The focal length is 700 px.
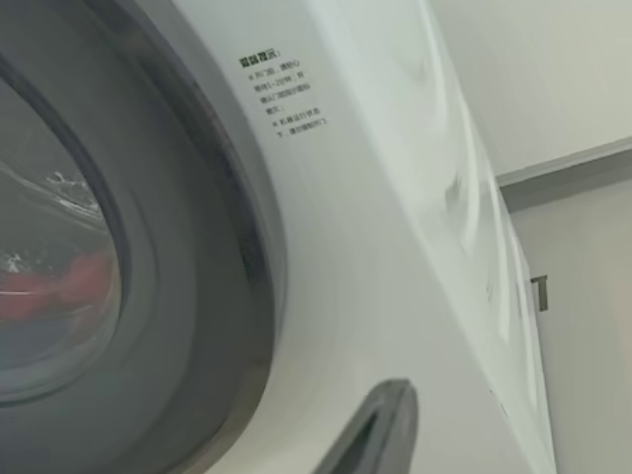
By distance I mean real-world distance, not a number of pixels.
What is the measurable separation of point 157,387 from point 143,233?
10.2 cm

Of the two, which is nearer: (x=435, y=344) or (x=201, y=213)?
(x=201, y=213)

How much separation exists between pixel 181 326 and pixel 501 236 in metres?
0.362

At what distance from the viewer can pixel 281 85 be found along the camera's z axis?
373 millimetres

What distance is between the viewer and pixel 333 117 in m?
0.377

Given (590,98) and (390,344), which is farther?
(590,98)

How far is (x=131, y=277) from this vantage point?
0.429 meters

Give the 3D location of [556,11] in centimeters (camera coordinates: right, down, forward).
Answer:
(29.7, -28.7, 87.2)

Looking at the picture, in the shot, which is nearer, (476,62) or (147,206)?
(147,206)

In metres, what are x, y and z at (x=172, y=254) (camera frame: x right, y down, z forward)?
(-0.072, 0.011, 0.405)

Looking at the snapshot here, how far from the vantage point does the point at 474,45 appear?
918mm

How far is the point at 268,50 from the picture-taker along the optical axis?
366 millimetres

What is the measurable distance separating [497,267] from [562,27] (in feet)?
1.410

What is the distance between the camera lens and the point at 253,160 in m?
0.380

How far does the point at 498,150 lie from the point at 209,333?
67.3cm

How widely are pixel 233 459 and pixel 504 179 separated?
0.644 metres

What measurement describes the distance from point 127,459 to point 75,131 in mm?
213

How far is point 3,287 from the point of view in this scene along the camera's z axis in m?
0.562

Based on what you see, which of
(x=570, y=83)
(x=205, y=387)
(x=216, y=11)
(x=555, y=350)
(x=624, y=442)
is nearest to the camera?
(x=216, y=11)

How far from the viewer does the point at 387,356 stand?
0.452 meters

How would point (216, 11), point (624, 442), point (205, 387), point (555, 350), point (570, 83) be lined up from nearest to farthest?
point (216, 11) → point (205, 387) → point (624, 442) → point (555, 350) → point (570, 83)

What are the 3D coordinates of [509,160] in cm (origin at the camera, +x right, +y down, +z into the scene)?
(27.2, -11.4, 99.2)

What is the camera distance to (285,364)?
46.8 cm
